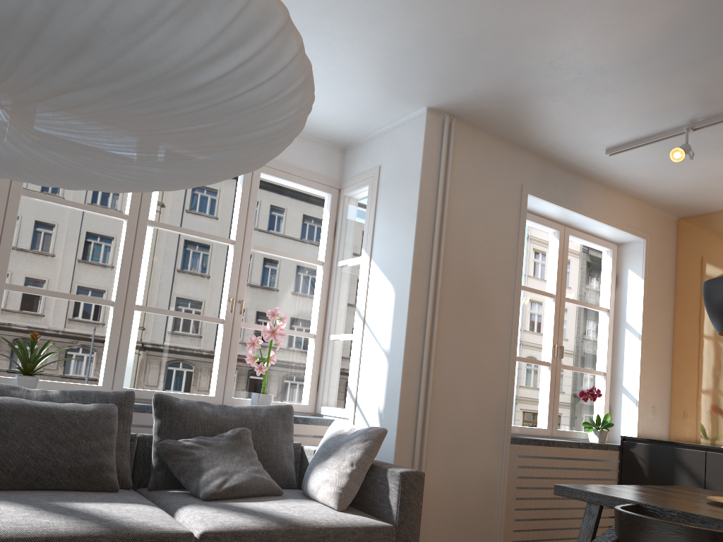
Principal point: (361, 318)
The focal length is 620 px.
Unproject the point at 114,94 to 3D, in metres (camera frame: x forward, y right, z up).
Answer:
(1.13, -0.44, 0.40)

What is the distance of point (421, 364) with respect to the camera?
12.3 ft

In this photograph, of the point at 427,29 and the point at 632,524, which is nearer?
the point at 632,524

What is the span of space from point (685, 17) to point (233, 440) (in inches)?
115

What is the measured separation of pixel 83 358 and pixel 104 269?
25.3ft

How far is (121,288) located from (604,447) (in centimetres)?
359

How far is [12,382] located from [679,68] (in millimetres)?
3867

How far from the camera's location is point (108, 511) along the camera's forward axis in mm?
2411

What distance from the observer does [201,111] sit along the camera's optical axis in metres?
1.22

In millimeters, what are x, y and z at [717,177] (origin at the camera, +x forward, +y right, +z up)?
(4472, 2551, 1006)

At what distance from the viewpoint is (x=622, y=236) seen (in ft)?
16.8

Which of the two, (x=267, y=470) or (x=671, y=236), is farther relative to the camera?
(x=671, y=236)

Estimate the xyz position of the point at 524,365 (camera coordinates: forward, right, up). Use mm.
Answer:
(48280, 12584, -3712)

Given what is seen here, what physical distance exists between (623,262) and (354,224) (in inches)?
1052

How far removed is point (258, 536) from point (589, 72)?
2.83m

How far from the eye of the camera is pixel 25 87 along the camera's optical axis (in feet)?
3.63

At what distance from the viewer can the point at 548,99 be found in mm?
3627

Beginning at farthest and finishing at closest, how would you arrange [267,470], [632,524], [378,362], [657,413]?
1. [657,413]
2. [378,362]
3. [267,470]
4. [632,524]

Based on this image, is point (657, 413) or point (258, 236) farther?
point (258, 236)

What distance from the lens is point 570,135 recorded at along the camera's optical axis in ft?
13.3

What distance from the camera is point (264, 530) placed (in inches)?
99.7

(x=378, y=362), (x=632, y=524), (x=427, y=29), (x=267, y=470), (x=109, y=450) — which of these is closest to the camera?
(x=632, y=524)

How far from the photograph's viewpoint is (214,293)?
2092 inches
